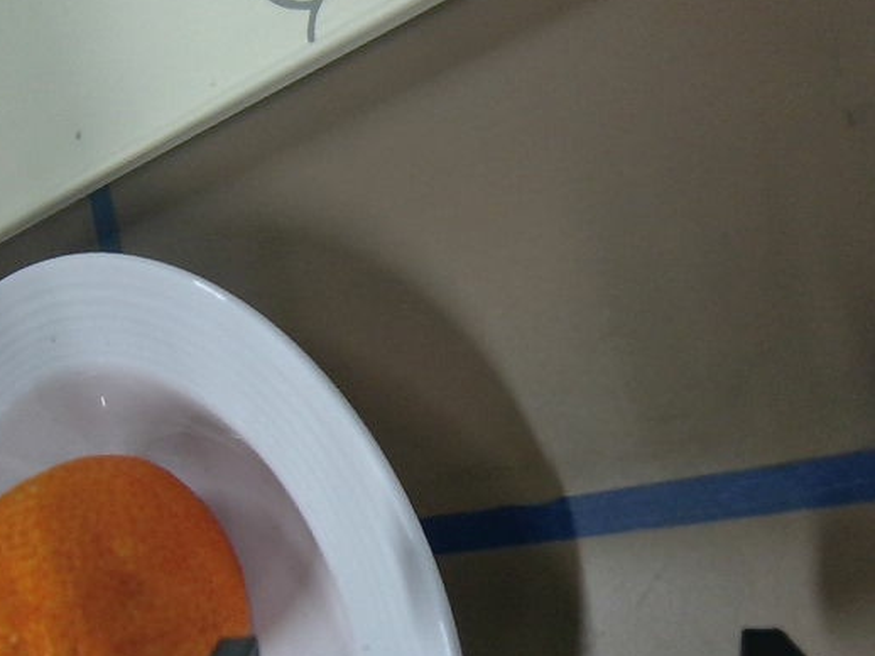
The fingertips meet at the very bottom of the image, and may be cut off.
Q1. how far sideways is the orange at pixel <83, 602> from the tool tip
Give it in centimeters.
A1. left 9.1 cm

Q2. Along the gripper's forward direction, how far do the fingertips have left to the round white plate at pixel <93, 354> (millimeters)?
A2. around 62 mm

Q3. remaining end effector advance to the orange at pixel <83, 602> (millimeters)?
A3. around 15 mm

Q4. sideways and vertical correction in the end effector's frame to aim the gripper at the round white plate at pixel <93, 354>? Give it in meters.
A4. left 0.107 m, up 0.055 m

